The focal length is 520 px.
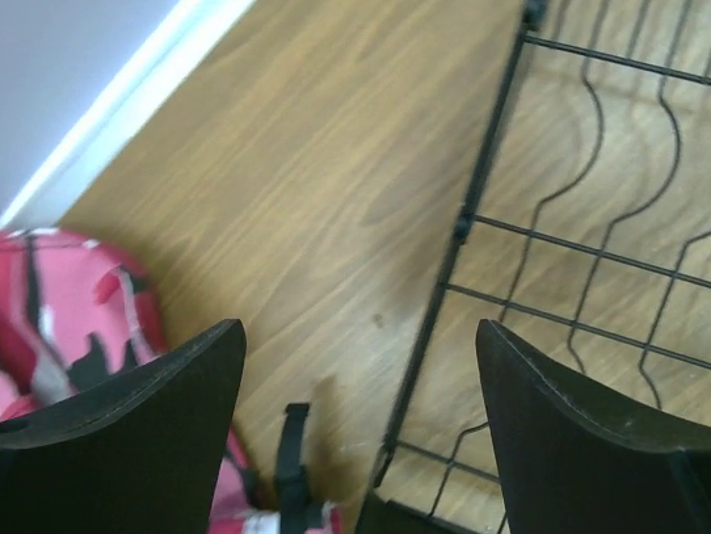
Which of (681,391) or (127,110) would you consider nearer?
(681,391)

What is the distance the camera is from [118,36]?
28.9 cm

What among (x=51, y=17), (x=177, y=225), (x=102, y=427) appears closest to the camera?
(x=102, y=427)

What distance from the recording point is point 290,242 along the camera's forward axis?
0.305 metres

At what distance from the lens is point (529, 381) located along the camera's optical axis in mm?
97

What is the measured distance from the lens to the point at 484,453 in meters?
0.288

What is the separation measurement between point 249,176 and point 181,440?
0.221 metres

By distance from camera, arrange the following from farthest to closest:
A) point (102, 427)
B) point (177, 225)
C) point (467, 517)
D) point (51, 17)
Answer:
1. point (177, 225)
2. point (467, 517)
3. point (51, 17)
4. point (102, 427)

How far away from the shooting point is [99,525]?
77mm

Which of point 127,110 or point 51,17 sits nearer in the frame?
point 51,17

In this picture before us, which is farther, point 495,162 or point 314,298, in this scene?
point 314,298

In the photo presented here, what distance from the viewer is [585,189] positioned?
265mm

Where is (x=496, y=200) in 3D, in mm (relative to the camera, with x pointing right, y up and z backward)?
(77, 36, -276)

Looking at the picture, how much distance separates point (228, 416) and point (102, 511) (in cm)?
6.1

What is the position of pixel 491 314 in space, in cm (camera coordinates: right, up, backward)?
(7.5, -2.6, -28.2)

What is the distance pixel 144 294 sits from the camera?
11.61 inches

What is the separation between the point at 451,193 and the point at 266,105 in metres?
0.120

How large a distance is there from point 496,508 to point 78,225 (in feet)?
1.019

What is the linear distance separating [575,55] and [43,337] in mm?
345

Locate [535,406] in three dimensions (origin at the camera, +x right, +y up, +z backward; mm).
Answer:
(34, -26, -94)

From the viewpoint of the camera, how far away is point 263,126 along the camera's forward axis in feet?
0.995

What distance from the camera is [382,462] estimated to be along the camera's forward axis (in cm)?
29.6

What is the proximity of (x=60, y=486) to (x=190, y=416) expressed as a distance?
4.4 centimetres
